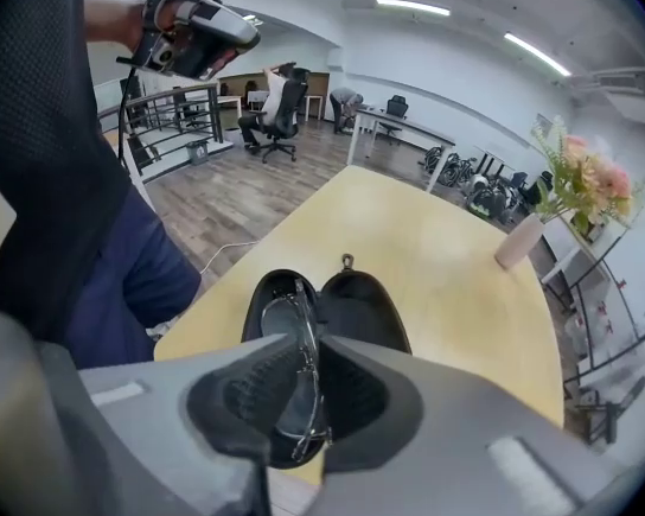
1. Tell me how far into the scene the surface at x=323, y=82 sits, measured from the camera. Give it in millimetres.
~3706 mm
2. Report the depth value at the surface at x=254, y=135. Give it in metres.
~2.336 m
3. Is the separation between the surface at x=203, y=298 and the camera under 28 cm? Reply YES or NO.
YES
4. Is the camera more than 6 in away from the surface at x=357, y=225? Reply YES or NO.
YES
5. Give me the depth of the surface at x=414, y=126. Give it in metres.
~1.650 m
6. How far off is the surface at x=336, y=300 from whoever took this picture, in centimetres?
~19.9 cm
